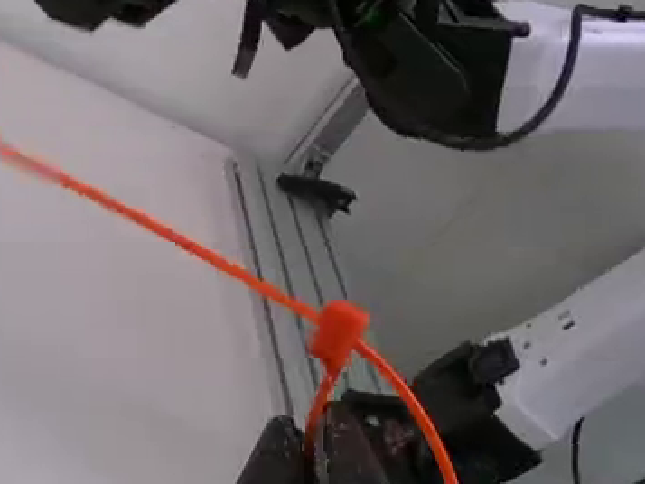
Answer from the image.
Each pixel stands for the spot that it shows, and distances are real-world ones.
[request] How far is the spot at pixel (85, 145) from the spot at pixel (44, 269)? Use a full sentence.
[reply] The distance separating the spot at pixel (85, 145) and the spot at pixel (44, 269) is roughly 21.3 cm.
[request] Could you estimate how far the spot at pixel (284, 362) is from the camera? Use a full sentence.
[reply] Seen from the camera, the spot at pixel (284, 362) lies at a depth of 66.0 cm.
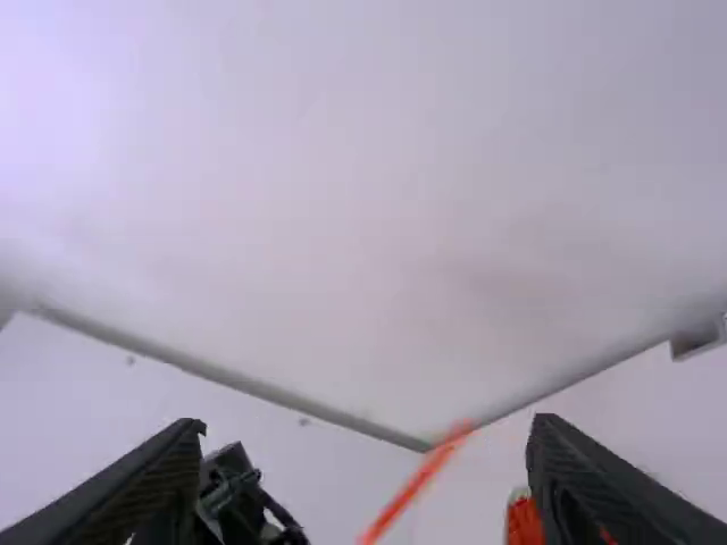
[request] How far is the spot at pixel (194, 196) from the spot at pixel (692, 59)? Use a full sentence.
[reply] The distance separating the spot at pixel (194, 196) and the spot at pixel (692, 59) is roughly 51.3 cm.
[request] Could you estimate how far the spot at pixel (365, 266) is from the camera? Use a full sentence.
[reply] Seen from the camera, the spot at pixel (365, 266) lies at a depth of 58.8 cm.
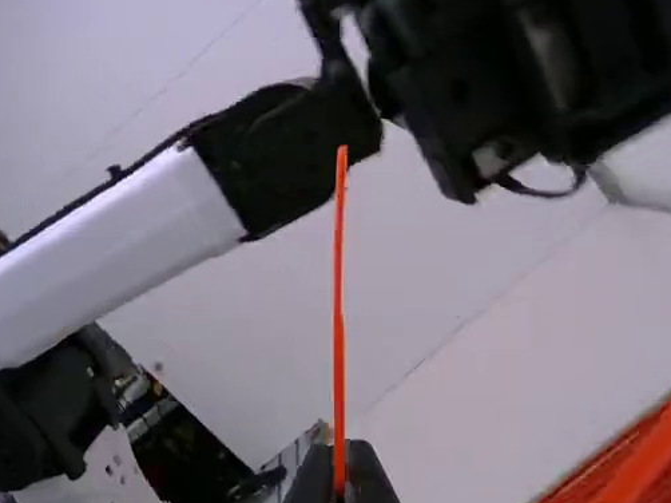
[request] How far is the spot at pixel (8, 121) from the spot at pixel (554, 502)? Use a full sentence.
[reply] The distance separating the spot at pixel (8, 121) and the spot at pixel (554, 502) is roughly 84.2 cm.
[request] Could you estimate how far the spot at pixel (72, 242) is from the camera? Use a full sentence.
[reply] Seen from the camera, the spot at pixel (72, 242) lies at a depth of 26.8 cm.
